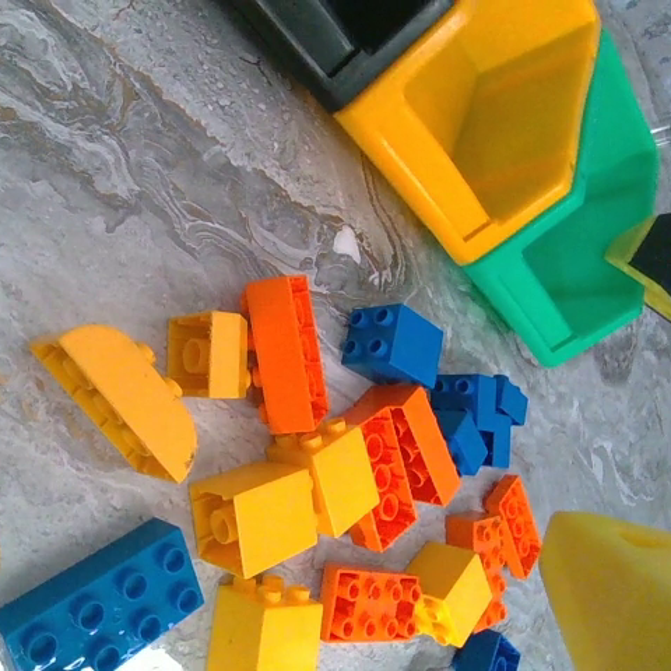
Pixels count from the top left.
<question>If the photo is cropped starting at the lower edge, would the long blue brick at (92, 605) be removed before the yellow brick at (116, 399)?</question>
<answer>yes</answer>
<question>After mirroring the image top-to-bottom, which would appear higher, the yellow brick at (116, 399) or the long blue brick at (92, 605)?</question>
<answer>the long blue brick</answer>
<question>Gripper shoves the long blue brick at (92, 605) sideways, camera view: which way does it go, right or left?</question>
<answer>left</answer>
